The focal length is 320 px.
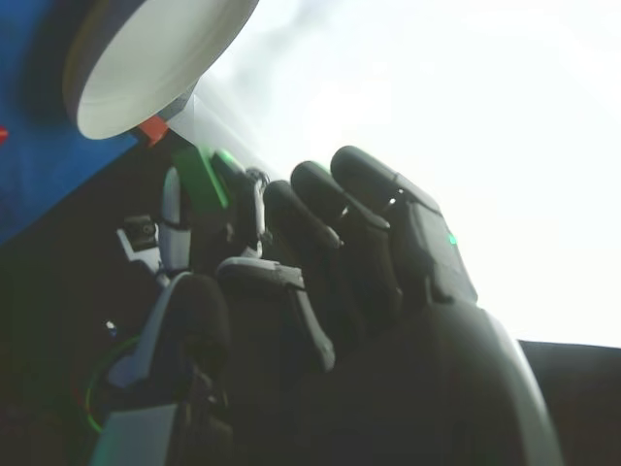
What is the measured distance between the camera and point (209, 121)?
0.533 m

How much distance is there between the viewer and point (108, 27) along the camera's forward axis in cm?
16.1
